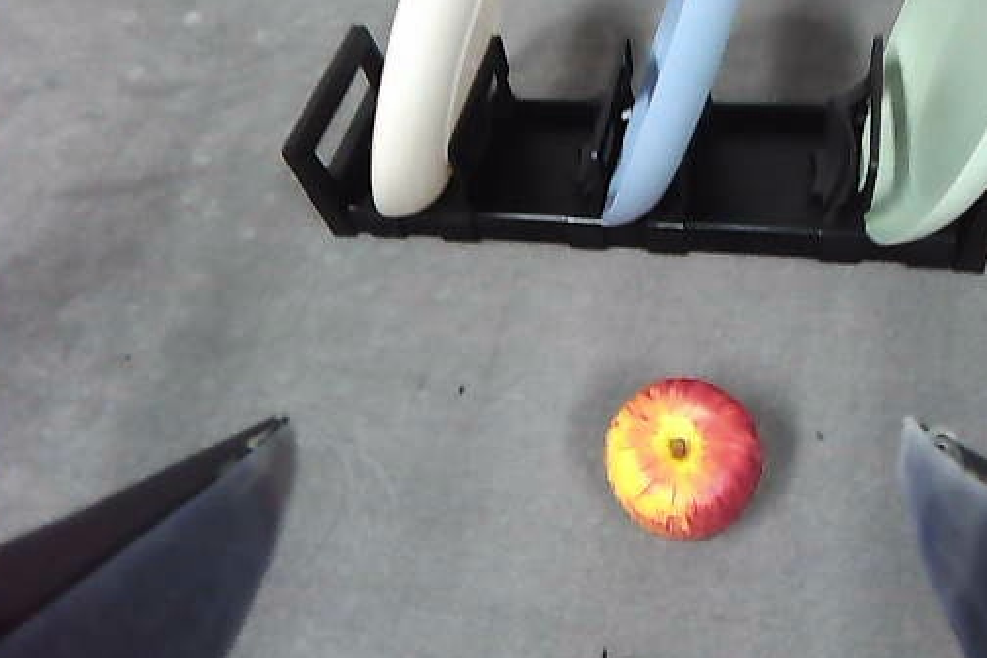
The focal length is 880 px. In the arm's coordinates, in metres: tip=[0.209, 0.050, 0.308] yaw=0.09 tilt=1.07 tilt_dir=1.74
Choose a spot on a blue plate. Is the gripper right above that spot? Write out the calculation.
Blue plate: pixel (680, 40)
Where the gripper would land: below the image
Error right in the image ~ 0.011 m
Error up in the image ~ 0.267 m
Image right, in the arm's axes = (cos(yaw), sin(yaw)) = (cos(0.09), sin(0.09)) = (0.996, 0.090)
Image up, in the arm's axes = (-sin(yaw), cos(yaw)) = (-0.090, 0.996)
Move = error right * image right + error up * image up = 0.011 * (0.996, 0.090) + 0.267 * (-0.090, 0.996) = (-0.013, 0.267) m
Goal = tip + move = (0.209, 0.050) + (-0.013, 0.267) = (0.196, 0.317) m
Length of the move = sqrt((-0.013)**2 + 0.267**2) = 0.267 m
Lined up (within 0.02 m)? 0.267 >= 0.02, so no
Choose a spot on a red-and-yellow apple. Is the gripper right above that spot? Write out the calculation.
Red-and-yellow apple: pixel (682, 457)
Where the gripper would land: below the image
Error right in the image ~ -0.001 m
Error up in the image ~ 0.121 m
Image right, in the arm's axes = (cos(yaw), sin(yaw)) = (cos(0.09), sin(0.09)) = (0.996, 0.090)
Image up, in the arm's axes = (-sin(yaw), cos(yaw)) = (-0.090, 0.996)
Move = error right * image right + error up * image up = -0.001 * (0.996, 0.090) + 0.121 * (-0.090, 0.996) = (-0.012, 0.120) m
Goal = tip + move = (0.209, 0.050) + (-0.012, 0.120) = (0.197, 0.170) m
Length of the move = sqrt((-0.012)**2 + 0.120**2) = 0.121 m
Lined up (within 0.02 m)? 0.121 >= 0.02, so no
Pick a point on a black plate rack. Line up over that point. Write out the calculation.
Black plate rack: pixel (566, 196)
Where the gripper would land: below the image
Error right in the image ~ -0.070 m
Error up in the image ~ 0.330 m
Image right, in the arm's axes = (cos(yaw), sin(yaw)) = (cos(0.09), sin(0.09)) = (0.996, 0.090)
Image up, in the arm's axes = (-sin(yaw), cos(yaw)) = (-0.090, 0.996)
Move = error right * image right + error up * image up = -0.070 * (0.996, 0.090) + 0.330 * (-0.090, 0.996) = (-0.099, 0.322) m
Goal = tip + move = (0.209, 0.050) + (-0.099, 0.322) = (0.110, 0.372) m
Length of the move = sqrt((-0.099)**2 + 0.322**2) = 0.337 m
Lined up before the move (within 0.02 m)? 0.337 >= 0.02, so no
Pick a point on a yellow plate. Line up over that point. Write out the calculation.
Yellow plate: pixel (441, 40)
Where the gripper would land: below the image
Error right in the image ~ -0.106 m
Error up in the image ~ 0.300 m
Image right, in the arm's axes = (cos(yaw), sin(yaw)) = (cos(0.09), sin(0.09)) = (0.996, 0.090)
Image up, in the arm's axes = (-sin(yaw), cos(yaw)) = (-0.090, 0.996)
Move = error right * image right + error up * image up = -0.106 * (0.996, 0.090) + 0.300 * (-0.090, 0.996) = (-0.133, 0.289) m
Goal = tip + move = (0.209, 0.050) + (-0.133, 0.289) = (0.076, 0.339) m
Length of the move = sqrt((-0.133)**2 + 0.289**2) = 0.318 m
Lined up before the move (within 0.02 m)? 0.318 >= 0.02, so no
